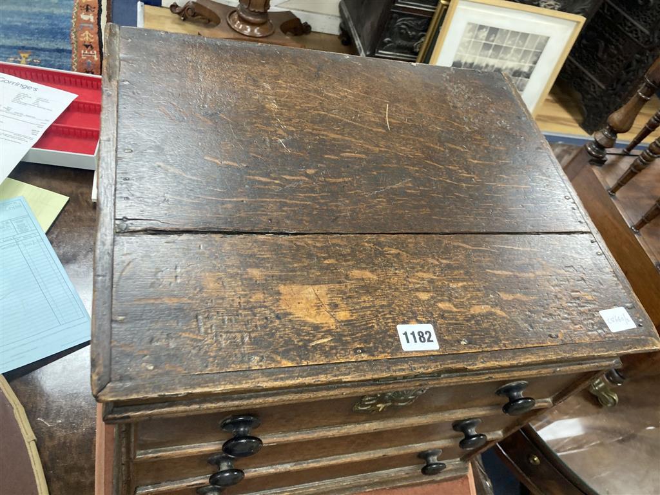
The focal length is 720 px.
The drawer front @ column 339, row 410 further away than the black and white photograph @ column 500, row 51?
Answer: No.
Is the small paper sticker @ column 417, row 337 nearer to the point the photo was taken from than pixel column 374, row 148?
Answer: Yes.
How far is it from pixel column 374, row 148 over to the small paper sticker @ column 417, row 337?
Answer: 261mm.
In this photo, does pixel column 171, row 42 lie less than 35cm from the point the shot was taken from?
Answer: No.
